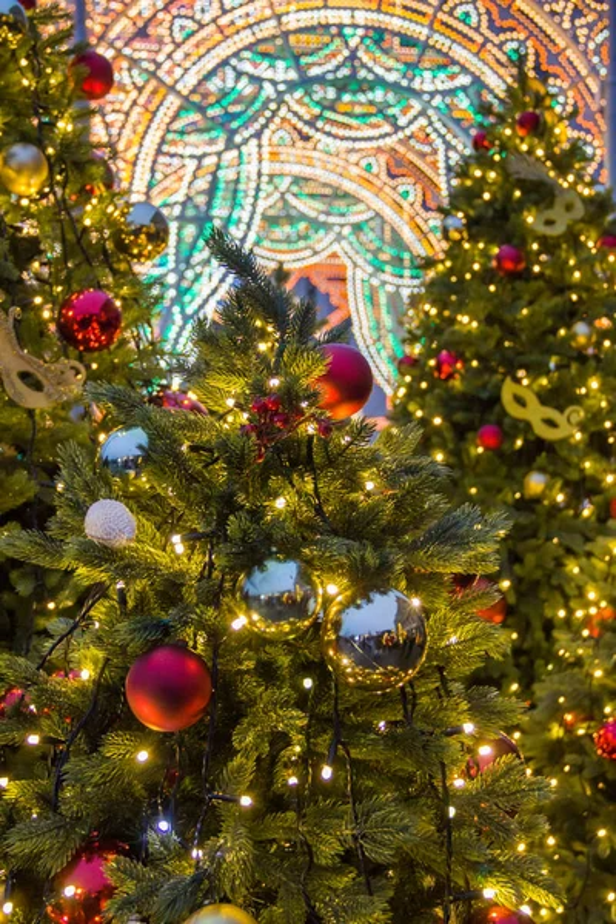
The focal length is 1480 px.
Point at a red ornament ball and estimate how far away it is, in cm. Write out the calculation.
Location: (168, 689)
Endpoints: (143, 724), (194, 653)
Apparent size = √((194 − 143)² + (724 − 653)²) = 87 px
Actual size ≈ 8.2 cm
Depth = focal length × actual size / apparent size = 1480 × 8.2 / 87 = 139.5 cm
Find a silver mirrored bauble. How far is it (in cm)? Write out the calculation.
Location: (376, 639)
Endpoints: (325, 652), (425, 629)
Apparent size = √((425 − 325)² + (652 − 629)²) = 103 px
Actual size ≈ 9.9 cm
Depth = focal length × actual size / apparent size = 1480 × 9.9 / 103 = 142.3 cm
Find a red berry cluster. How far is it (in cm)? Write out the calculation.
Location: (277, 422)
Endpoints: (244, 424), (330, 421)
Apparent size = √((330 − 244)² + (424 − 421)²) = 86 px
Actual size ≈ 8.6 cm
Depth = focal length × actual size / apparent size = 1480 × 8.6 / 86 = 148.0 cm
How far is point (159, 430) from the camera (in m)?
1.49
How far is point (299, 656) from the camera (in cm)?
154.7
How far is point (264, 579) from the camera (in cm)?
141.5
